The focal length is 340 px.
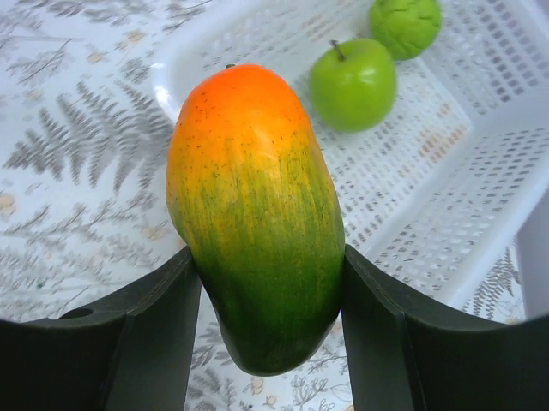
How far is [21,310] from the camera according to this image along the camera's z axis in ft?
0.80

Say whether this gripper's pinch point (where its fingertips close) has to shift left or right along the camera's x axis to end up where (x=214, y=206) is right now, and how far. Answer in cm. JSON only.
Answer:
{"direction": "left", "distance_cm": 1.8}

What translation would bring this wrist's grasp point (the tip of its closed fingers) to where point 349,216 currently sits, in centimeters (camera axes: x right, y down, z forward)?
(7.6, -1.2, 18.7)

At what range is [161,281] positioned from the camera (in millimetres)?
99

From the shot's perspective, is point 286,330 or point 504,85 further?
point 504,85

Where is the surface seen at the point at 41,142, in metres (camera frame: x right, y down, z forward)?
(-0.187, -0.054, 0.267)

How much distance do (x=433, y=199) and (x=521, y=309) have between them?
181 mm

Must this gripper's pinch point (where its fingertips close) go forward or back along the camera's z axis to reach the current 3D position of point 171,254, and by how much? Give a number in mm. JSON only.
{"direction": "forward", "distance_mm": 134}

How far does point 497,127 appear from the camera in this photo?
37.4 centimetres

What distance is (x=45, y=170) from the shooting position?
265mm

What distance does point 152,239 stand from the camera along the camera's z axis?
0.920ft

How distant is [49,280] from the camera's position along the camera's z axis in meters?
0.25

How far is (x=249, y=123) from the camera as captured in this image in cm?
11.0

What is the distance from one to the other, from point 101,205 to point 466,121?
413 mm

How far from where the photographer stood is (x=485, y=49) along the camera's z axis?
347 millimetres

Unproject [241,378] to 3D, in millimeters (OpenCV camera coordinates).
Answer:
(-28, 143, 283)

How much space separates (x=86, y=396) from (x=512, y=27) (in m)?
0.42

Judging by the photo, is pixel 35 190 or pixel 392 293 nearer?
pixel 392 293

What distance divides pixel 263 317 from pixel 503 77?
1.262 feet

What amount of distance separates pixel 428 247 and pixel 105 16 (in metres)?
0.35

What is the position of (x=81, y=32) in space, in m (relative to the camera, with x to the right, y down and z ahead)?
(-0.169, -0.155, 0.291)

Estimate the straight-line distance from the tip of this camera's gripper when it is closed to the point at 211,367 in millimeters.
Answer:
178

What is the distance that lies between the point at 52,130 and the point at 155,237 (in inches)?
4.72

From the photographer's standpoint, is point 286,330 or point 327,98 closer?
point 286,330

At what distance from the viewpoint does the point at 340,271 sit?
5.05 inches

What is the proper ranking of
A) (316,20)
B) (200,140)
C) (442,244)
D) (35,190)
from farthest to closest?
1. (316,20)
2. (442,244)
3. (35,190)
4. (200,140)

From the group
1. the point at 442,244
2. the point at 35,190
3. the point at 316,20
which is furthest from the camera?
the point at 316,20
